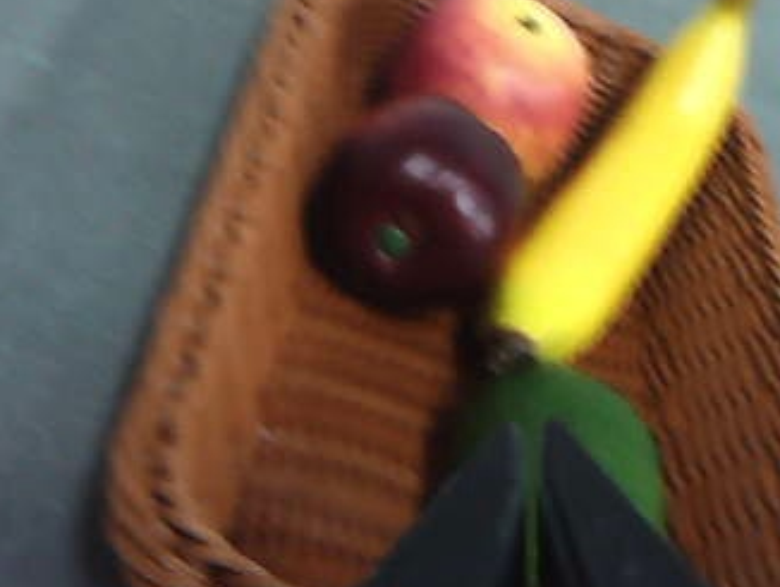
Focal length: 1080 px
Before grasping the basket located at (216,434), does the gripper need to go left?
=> Yes
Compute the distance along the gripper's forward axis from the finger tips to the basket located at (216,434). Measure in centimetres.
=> The gripper's remaining advance to be level with the basket located at (216,434) is 10.5 centimetres.
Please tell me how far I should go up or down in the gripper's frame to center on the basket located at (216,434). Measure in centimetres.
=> The up/down move of the end effector in its own frame that lines it up with the basket located at (216,434) is 6.5 centimetres down.
